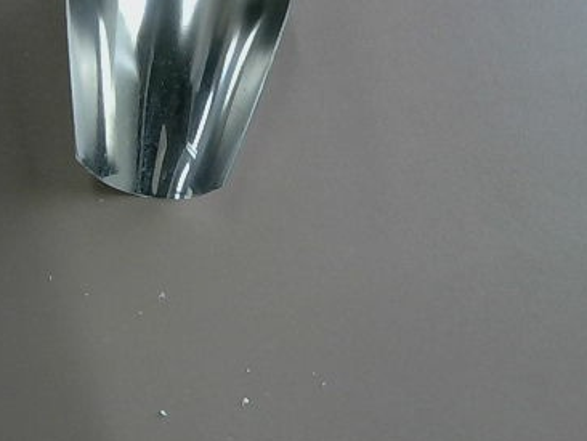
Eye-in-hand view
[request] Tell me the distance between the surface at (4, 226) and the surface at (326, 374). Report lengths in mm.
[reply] 169 millimetres.
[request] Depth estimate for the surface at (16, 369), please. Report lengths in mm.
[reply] 345 millimetres.
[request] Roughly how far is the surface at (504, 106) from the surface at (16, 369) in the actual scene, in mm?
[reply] 266 millimetres.
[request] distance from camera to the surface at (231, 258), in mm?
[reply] 357 millimetres.
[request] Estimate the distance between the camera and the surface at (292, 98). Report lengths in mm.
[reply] 356 millimetres.
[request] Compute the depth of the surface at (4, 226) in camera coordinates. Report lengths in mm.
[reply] 340 millimetres.
